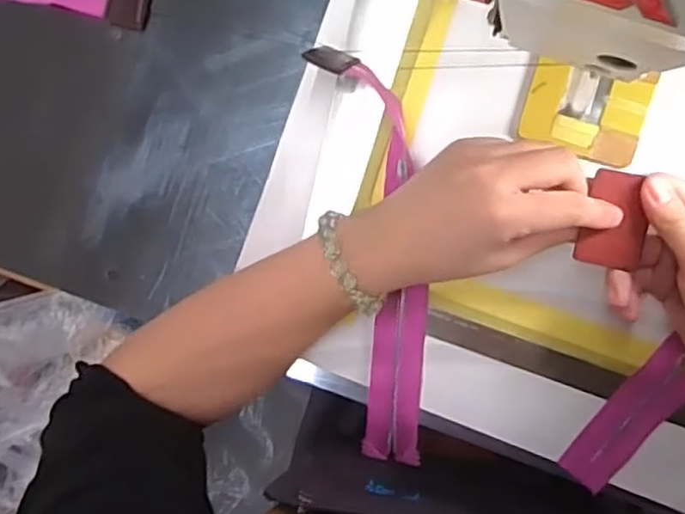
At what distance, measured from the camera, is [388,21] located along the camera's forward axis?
1.382 ft

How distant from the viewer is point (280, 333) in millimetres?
385

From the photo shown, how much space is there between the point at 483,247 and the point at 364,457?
18.5 cm

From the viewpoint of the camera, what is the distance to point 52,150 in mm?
468

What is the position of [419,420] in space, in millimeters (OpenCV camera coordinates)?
(49, 104, 430)

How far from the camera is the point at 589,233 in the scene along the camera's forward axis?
359 mm

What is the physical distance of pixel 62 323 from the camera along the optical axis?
63.3cm

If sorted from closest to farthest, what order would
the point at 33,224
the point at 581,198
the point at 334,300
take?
the point at 581,198
the point at 334,300
the point at 33,224

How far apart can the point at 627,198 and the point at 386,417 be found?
199 millimetres

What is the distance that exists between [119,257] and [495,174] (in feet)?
0.862

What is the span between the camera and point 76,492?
0.332 meters

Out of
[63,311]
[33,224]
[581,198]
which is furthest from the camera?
[63,311]

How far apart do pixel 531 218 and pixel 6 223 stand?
350 millimetres

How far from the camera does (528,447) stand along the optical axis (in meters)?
0.423

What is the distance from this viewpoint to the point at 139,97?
45.5cm

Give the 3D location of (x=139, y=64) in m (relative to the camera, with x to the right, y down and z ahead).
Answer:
(-0.132, -0.126, 0.454)

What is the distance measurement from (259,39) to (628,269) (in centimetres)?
26.7

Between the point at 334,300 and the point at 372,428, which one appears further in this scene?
the point at 372,428

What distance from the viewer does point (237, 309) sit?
0.387m

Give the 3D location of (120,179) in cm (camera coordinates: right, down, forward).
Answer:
(-14.6, -5.1, 46.0)

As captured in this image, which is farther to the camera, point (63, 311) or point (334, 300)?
point (63, 311)

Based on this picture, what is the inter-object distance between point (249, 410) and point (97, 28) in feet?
1.215
